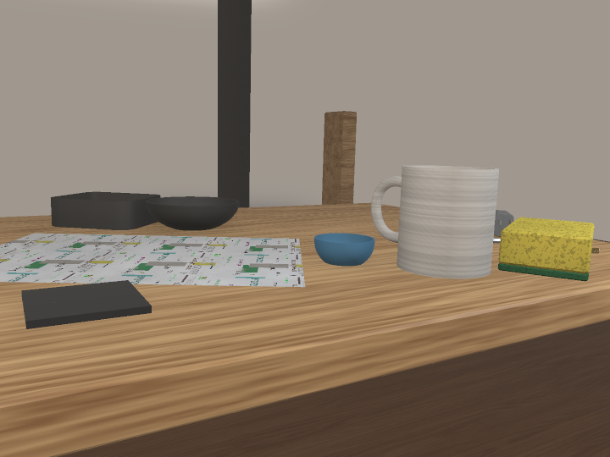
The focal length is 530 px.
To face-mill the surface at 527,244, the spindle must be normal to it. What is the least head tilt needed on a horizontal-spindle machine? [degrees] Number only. 0
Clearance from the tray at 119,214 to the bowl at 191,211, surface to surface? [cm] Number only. 0.4
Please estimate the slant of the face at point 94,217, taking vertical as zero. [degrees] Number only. 0
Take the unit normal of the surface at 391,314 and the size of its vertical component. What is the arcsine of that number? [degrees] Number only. 90
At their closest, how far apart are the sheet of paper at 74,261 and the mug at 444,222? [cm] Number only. 7.7
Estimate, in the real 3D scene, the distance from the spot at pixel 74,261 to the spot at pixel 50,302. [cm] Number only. 14.3
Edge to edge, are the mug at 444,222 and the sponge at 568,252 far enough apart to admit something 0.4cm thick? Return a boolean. true
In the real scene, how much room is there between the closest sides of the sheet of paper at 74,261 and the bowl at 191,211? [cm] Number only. 2.2
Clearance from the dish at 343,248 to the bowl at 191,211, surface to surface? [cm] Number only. 16.5
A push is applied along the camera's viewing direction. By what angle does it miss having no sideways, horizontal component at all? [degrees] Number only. 81
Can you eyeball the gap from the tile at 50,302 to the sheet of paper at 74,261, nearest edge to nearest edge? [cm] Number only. 0.6
